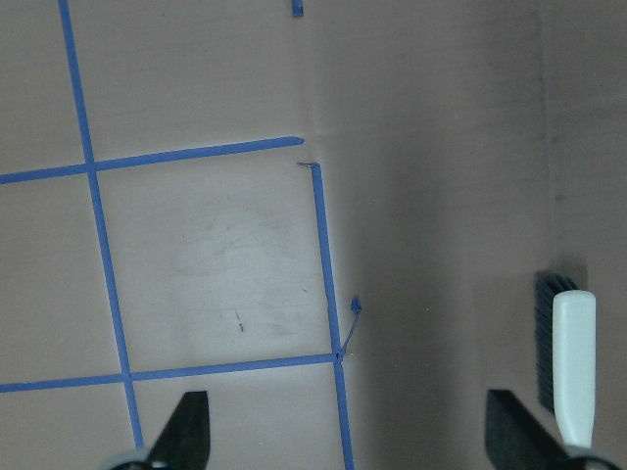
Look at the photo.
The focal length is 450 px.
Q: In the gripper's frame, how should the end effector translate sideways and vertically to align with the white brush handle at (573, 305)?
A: 0.228 metres right, 0.038 metres down.
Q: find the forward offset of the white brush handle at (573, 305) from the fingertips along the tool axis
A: 0.266 metres.
